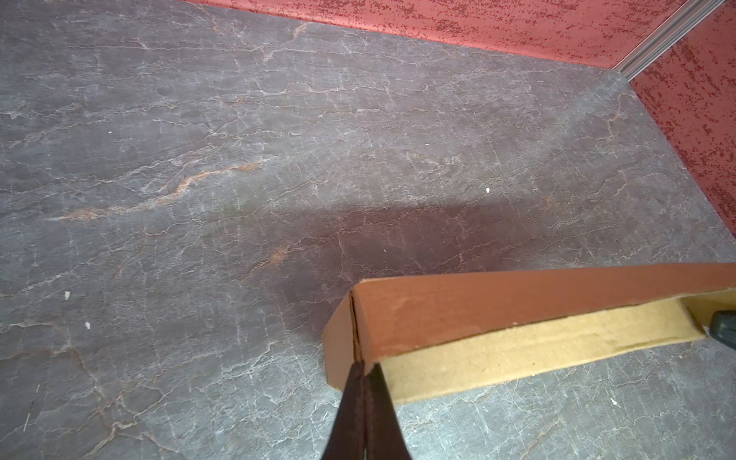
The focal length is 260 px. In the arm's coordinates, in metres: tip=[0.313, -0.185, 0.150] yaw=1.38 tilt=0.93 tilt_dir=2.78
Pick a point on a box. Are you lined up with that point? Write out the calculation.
Box: pixel (453, 332)
Going straight down, the gripper lands at: (324, 368)
Gap right in the image ~ 0.032 m
Gap up in the image ~ 0.013 m
Image right, in the arm's axes = (cos(yaw), sin(yaw)) = (cos(1.38), sin(1.38)) = (0.190, 0.982)
Image up, in the arm's axes = (-sin(yaw), cos(yaw)) = (-0.982, 0.190)
Move = gap right * image right + gap up * image up = 0.032 * (0.190, 0.982) + 0.013 * (-0.982, 0.190) = (-0.007, 0.034) m
New position = tip + move = (0.313, -0.185) + (-0.007, 0.034) = (0.306, -0.151) m
Length of the move = sqrt((-0.007)**2 + 0.034**2) = 0.035 m
Lined up (within 0.02 m)? 0.035 >= 0.02, so no
